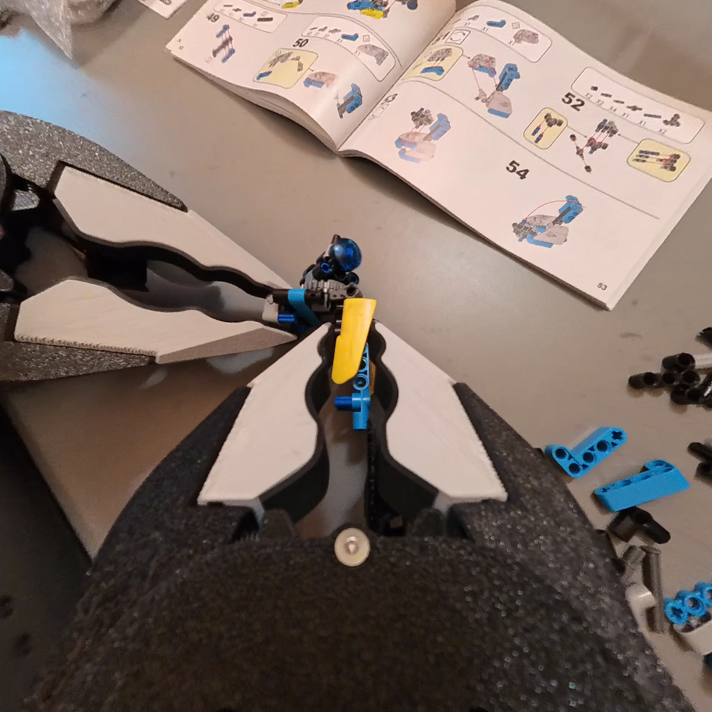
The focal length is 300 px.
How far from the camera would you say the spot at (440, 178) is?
about 0.173 meters
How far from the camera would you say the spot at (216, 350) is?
about 0.136 meters
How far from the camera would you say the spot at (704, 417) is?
about 0.138 meters
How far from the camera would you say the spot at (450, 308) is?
about 0.167 meters
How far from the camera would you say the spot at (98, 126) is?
about 0.236 meters
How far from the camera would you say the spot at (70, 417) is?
about 0.189 meters
